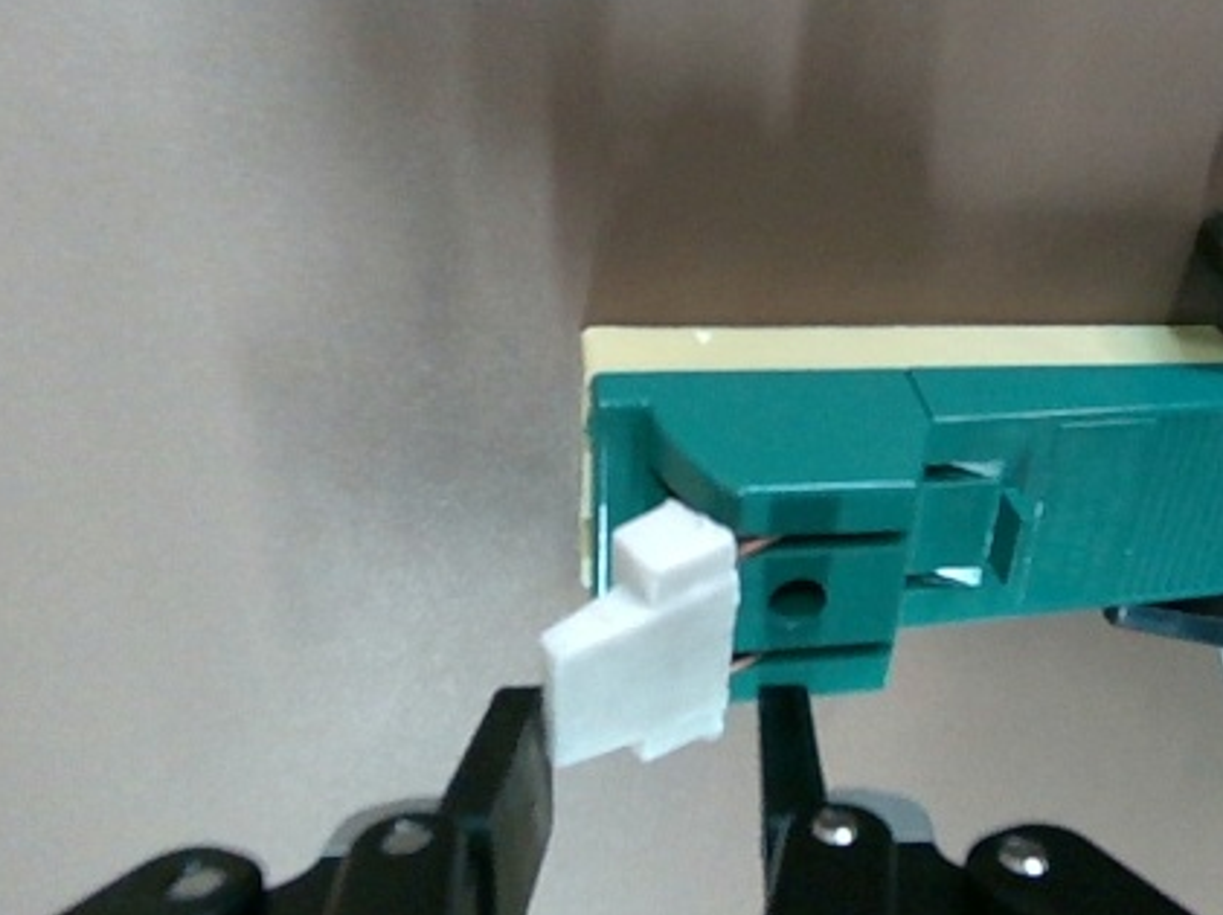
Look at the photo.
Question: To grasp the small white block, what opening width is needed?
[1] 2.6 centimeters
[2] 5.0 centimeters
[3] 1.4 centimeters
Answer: 1

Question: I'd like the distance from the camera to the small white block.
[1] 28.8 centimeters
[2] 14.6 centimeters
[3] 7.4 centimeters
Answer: 2

